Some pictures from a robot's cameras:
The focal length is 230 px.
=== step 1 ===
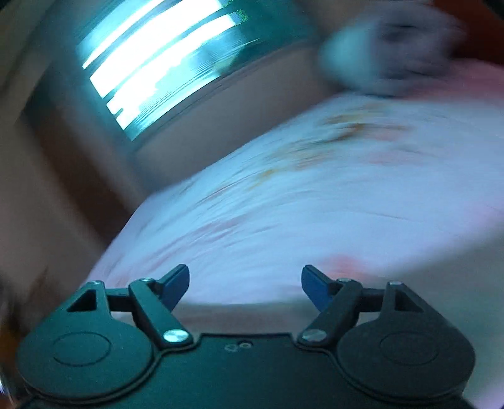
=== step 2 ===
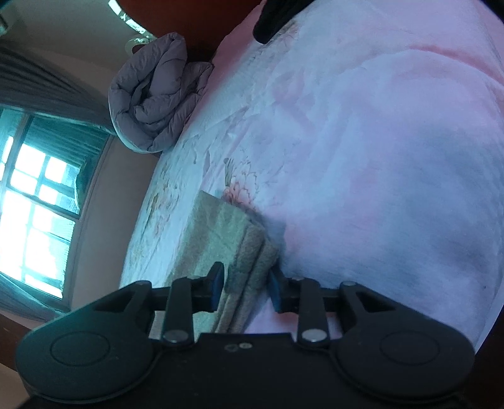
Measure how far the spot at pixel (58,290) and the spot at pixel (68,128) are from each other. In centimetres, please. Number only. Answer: 140.3
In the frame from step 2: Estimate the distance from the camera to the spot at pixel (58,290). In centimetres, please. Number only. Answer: 151.3
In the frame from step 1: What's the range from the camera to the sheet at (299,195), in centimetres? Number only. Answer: 44.7
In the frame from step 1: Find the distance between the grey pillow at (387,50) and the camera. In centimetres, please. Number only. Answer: 50.0
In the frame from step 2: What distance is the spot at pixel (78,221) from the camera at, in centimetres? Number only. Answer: 150.9
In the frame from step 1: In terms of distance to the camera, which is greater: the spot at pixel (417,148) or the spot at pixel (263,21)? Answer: spot at pixel (263,21)
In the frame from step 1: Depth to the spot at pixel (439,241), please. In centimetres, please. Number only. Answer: 19.1
